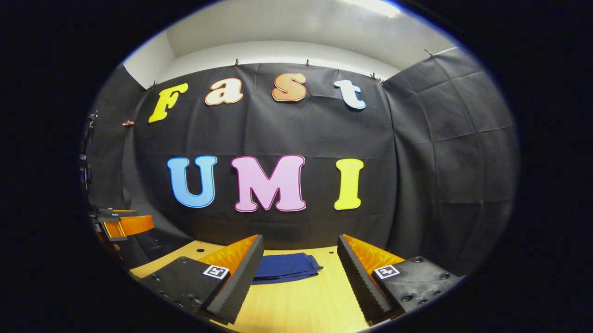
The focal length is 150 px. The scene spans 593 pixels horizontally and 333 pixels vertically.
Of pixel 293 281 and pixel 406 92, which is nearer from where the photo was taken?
pixel 293 281

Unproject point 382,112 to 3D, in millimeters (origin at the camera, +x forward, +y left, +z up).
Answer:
(786, -558, 430)

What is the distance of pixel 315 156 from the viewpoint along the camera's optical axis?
707 mm

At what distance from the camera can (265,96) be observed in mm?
675

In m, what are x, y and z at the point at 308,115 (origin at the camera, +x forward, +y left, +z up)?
(0.707, -0.058, 0.316)

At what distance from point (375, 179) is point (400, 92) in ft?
2.38

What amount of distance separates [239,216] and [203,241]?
0.41 meters

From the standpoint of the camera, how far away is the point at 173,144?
61.1cm

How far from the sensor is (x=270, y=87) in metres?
0.68

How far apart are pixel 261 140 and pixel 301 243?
641 mm

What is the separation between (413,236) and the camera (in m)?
0.60

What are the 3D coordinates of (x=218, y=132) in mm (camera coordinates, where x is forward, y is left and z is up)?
(652, 398, 218)

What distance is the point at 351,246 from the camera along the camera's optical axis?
0.10 meters

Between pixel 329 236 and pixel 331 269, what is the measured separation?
0.767ft

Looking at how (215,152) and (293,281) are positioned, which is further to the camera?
(215,152)

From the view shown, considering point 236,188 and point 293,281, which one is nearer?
point 293,281

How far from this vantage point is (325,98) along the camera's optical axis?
72.1cm

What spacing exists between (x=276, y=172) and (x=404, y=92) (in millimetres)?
1018

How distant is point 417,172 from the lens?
654 mm

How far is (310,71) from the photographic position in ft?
2.37

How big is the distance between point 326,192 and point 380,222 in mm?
447
